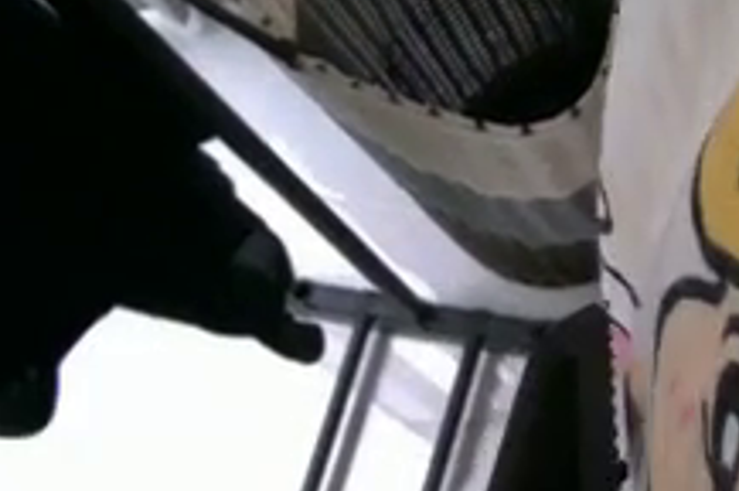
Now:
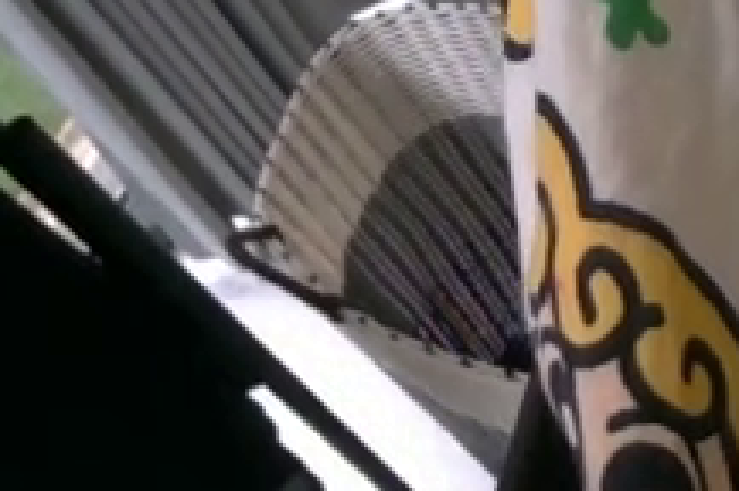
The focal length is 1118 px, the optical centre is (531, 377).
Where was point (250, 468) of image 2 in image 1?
[209, 224]
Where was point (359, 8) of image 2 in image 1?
out of view
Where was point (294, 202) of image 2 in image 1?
out of view
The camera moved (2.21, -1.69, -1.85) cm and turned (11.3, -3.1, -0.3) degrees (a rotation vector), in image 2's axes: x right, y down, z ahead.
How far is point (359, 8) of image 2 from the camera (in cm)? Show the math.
Match in image 1: out of view, so can't triangulate
Depth by eye ≈ 183.7 cm
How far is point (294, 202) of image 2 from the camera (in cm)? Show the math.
Match in image 1: out of view, so can't triangulate
Depth by eye ≈ 113.0 cm
